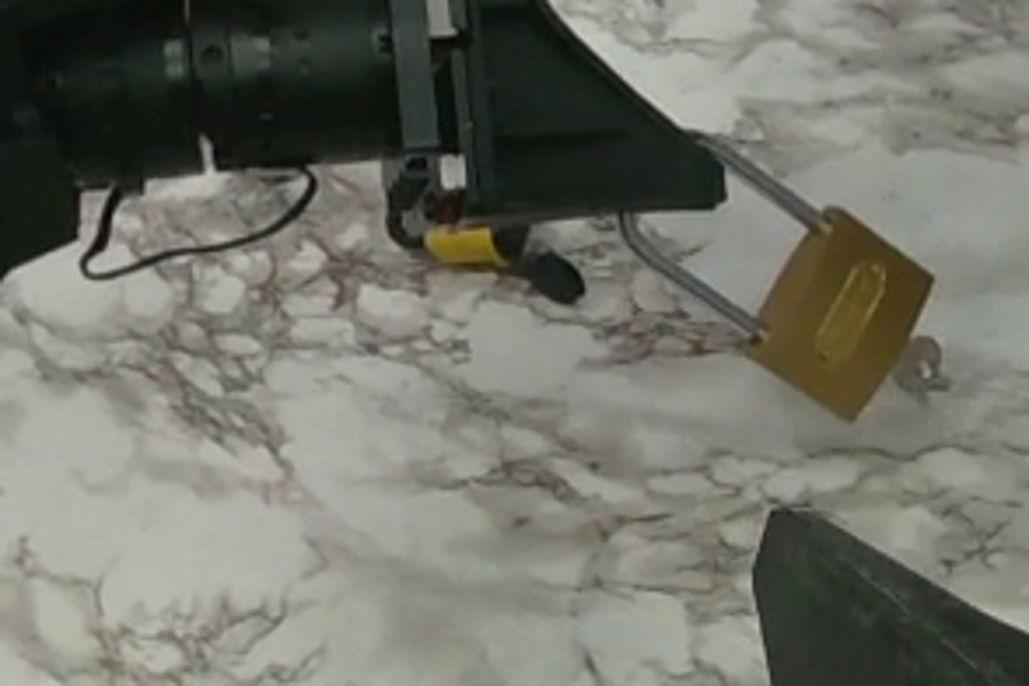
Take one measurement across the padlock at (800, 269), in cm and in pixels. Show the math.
Physical size ≈ 5.2 cm
Edges: (745, 345), (842, 212)
Apparent size = √((842 − 745)² + (345 − 212)²) = 165 px
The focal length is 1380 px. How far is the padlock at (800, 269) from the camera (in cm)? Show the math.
Depth = focal length × physical size / apparent size = 1380 × 5.2 / 165 = 43.5 cm
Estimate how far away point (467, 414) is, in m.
0.57
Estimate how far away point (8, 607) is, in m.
0.61
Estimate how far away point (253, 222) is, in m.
0.66
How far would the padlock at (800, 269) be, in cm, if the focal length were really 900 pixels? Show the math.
Depth = focal length × physical size / apparent size = 900 × 5.2 / 165 = 28.4 cm
